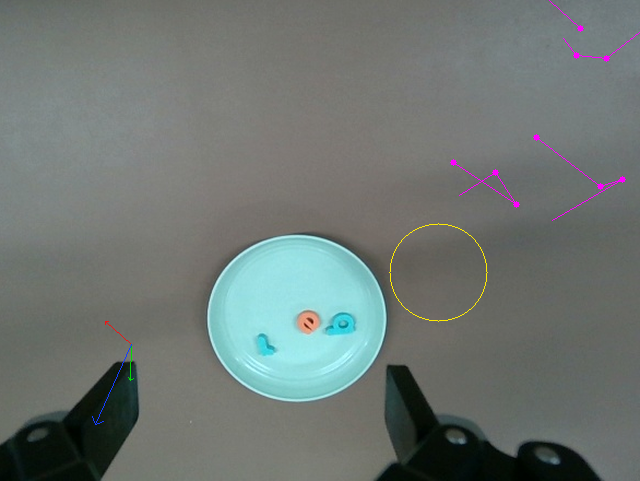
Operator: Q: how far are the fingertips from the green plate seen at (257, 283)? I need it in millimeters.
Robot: About 316mm
